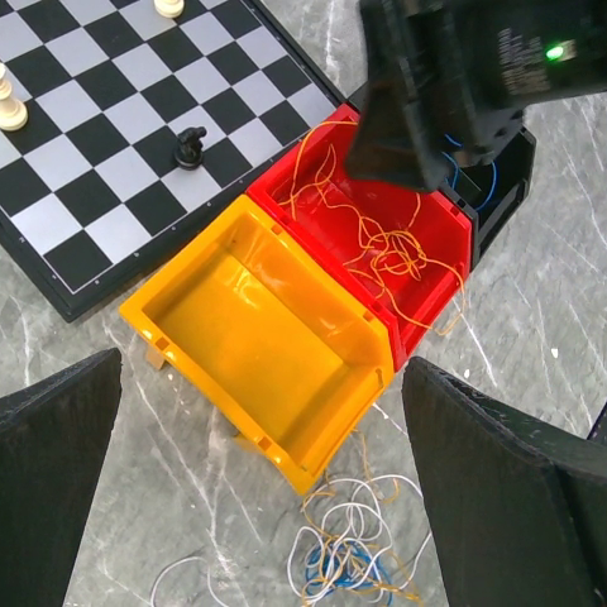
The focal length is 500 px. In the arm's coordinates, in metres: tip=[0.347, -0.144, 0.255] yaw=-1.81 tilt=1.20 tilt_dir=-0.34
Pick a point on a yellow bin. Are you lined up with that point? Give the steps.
Yellow bin: at (244, 312)
Spot straight below the gripper: (191, 421)
Error right in the picture ≈ 0.036 m
Error up in the picture ≈ 0.087 m
Picture right, in the arm's axes = (cos(yaw), sin(yaw)) = (cos(-1.81), sin(-1.81)) = (-0.237, -0.972)
Picture up, in the arm's axes = (-sin(yaw), cos(yaw)) = (0.972, -0.237)
Move = error right × picture right + error up × picture up = 0.036 × (-0.237, -0.972) + 0.087 × (0.972, -0.237) = (0.076, -0.056) m
Target = tip + move = (0.347, -0.144) + (0.076, -0.056) = (0.423, -0.200) m
Length of the move = √(0.076² + (-0.056)²) = 0.094 m
Lined up (within 0.02 m)? 0.094 ≥ 0.02, so no
